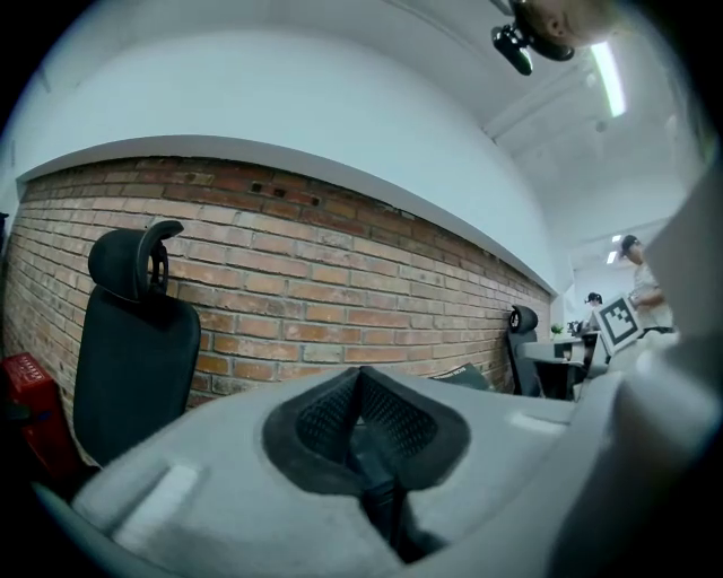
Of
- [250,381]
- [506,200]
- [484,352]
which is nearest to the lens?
[250,381]

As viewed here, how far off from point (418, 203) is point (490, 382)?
41.13 inches

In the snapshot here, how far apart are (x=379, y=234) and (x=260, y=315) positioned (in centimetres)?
45.5

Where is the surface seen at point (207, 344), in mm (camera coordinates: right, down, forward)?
(-397, 153, 340)

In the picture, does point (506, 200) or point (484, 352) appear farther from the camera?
point (506, 200)

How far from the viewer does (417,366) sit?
578mm

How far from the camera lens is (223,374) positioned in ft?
1.129

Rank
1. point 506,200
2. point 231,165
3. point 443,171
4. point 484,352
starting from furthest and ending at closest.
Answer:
point 506,200 → point 484,352 → point 443,171 → point 231,165

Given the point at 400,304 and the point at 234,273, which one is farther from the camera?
the point at 400,304

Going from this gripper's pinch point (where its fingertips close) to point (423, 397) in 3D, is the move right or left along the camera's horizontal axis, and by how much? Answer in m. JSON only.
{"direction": "right", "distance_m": 0.022}

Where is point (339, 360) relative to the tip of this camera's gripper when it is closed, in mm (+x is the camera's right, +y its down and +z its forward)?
(-71, 167, 365)

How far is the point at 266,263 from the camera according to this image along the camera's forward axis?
430 millimetres

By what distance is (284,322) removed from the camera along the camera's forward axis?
430 mm

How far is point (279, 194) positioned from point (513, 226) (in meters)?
1.265

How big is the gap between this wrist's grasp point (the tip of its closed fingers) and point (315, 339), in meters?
0.384

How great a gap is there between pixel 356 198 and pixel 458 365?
2.680 ft

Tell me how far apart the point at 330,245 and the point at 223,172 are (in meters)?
0.434

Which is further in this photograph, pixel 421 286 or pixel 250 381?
pixel 421 286

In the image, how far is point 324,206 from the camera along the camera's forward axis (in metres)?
0.516

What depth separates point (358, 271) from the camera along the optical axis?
1.759 ft

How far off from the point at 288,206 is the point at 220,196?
0.703ft

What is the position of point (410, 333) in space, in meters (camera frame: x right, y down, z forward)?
(0.178, 0.171, 0.583)

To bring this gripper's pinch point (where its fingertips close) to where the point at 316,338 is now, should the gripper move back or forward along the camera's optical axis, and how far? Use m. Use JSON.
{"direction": "forward", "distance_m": 0.348}

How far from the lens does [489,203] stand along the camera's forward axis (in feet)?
2.334

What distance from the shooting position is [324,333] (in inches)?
18.46

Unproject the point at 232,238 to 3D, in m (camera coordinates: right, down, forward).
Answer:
(-0.356, -0.131, 0.398)

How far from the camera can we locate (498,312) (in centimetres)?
86.2
